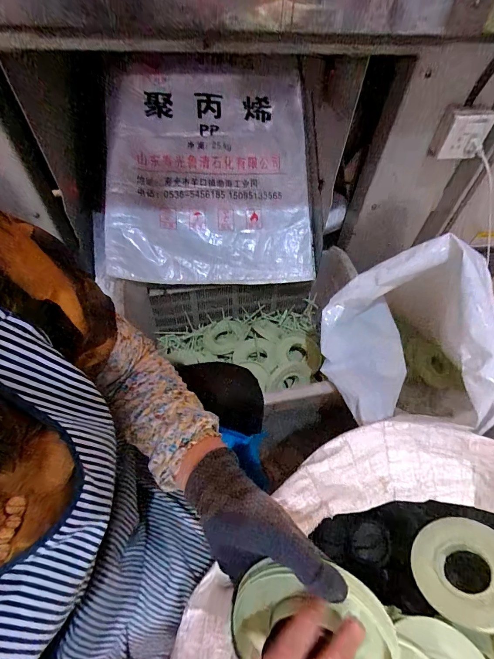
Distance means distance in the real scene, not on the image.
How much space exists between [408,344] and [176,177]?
84.7 centimetres

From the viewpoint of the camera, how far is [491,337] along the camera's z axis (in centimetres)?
53.9

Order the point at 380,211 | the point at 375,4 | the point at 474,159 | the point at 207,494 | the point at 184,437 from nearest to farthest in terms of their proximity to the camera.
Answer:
the point at 207,494
the point at 184,437
the point at 375,4
the point at 474,159
the point at 380,211

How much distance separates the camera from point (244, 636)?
304 mm

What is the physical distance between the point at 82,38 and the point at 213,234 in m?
0.512

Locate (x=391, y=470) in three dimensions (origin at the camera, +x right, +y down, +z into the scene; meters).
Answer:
(0.219, 0.212, 0.506)

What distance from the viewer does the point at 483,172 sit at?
719 mm

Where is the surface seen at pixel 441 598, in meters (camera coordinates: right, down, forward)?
(0.256, 0.353, 0.439)

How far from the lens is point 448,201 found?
79.6cm

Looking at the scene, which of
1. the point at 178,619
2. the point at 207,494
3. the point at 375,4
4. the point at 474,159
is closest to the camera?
the point at 207,494

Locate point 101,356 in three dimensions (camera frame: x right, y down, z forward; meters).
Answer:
(-0.142, 0.027, 0.327)

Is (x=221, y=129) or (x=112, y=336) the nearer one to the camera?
(x=112, y=336)

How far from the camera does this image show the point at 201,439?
0.340 m

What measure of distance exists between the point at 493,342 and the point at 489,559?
309 mm

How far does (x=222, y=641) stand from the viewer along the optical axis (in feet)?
1.194

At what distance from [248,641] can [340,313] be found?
57.2 centimetres

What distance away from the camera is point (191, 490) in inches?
12.36

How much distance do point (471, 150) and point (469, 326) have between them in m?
0.398

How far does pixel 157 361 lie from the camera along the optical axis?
40.3cm

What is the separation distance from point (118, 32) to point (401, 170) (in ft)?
2.046

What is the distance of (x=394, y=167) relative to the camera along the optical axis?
78.0 cm

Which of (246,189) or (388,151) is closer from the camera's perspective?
(388,151)

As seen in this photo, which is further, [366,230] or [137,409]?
[366,230]
